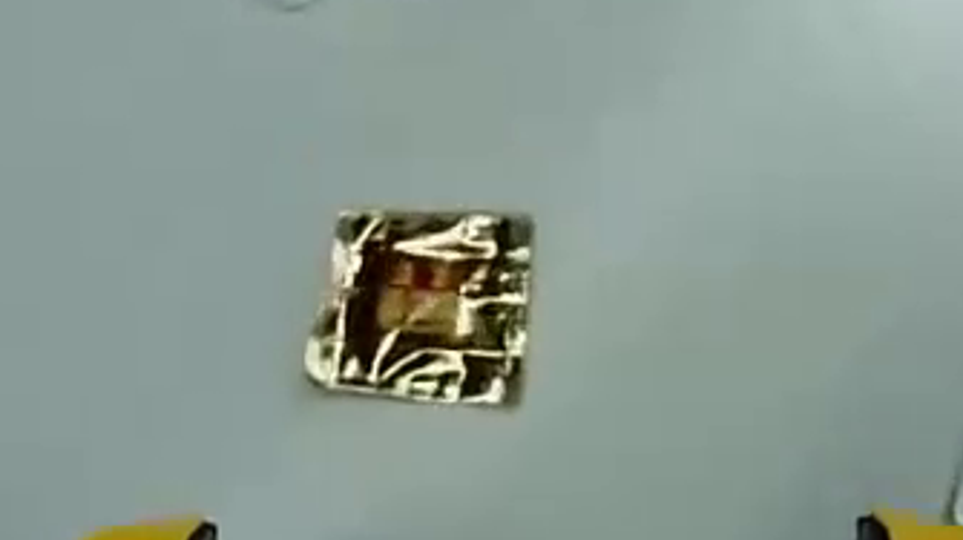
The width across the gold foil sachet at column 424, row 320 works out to 6 cm.
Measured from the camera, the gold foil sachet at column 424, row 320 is 18 cm away.
